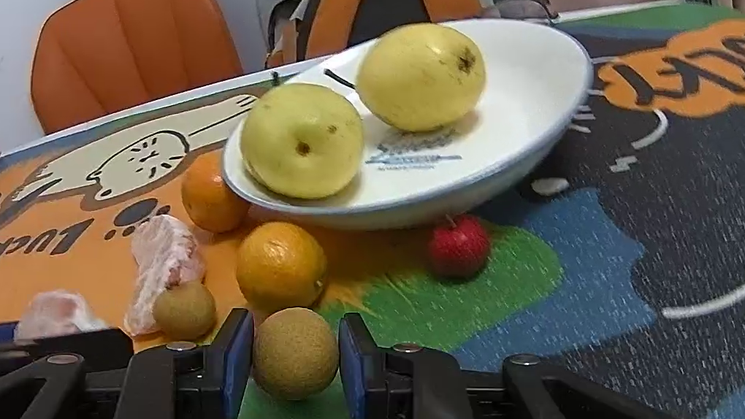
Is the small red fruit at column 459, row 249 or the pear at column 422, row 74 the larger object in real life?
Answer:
pear
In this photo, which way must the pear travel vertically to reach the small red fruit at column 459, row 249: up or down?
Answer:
down
